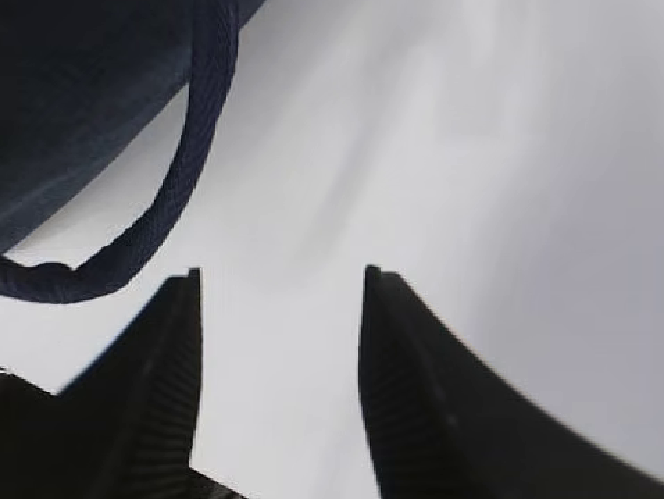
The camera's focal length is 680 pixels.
(1) how much sideways and how much vertical for the gripper to target the bag at (15,52)
[a] 7.8 cm right, 2.1 cm up
[b] 7.8 cm left, 2.1 cm up
[c] 7.8 cm left, 2.1 cm down
[d] 7.8 cm right, 2.1 cm down
Solution: [b] 7.8 cm left, 2.1 cm up
(2) how much further does the gripper need to advance to be level with the bag at (15,52)
[a] 10.8 cm
[b] 5.1 cm
[c] 2.4 cm
Solution: [a] 10.8 cm
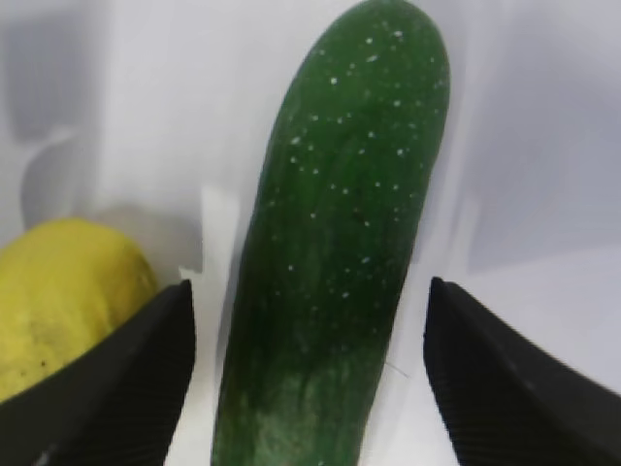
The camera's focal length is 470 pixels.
(3) how much sideways and how much vertical for the gripper to target the cucumber at (354,146)
[a] 1.1 cm right, 4.3 cm down
[b] 1.1 cm right, 4.3 cm up
Solution: [b] 1.1 cm right, 4.3 cm up
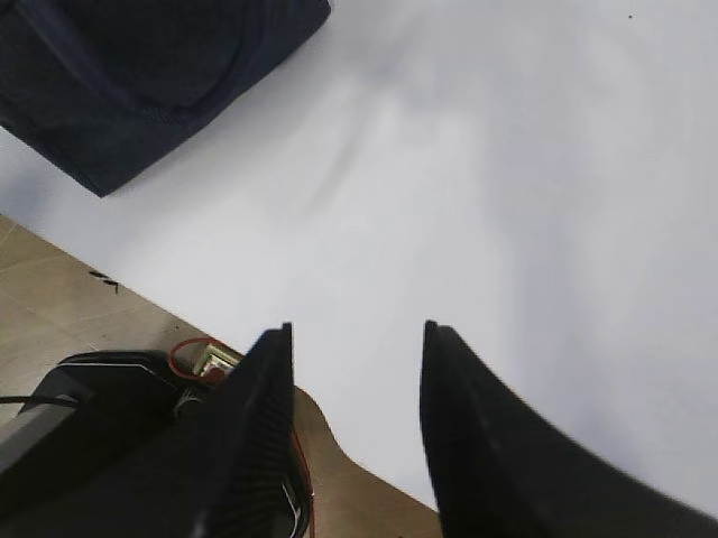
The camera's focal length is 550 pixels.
(4) how much sideways and how much vertical for the gripper to target the bag at (110,83)
[a] 11.8 cm right, 3.4 cm down
[b] 11.8 cm left, 3.4 cm down
[c] 11.8 cm right, 3.4 cm up
[d] 11.8 cm left, 3.4 cm up
Solution: [d] 11.8 cm left, 3.4 cm up
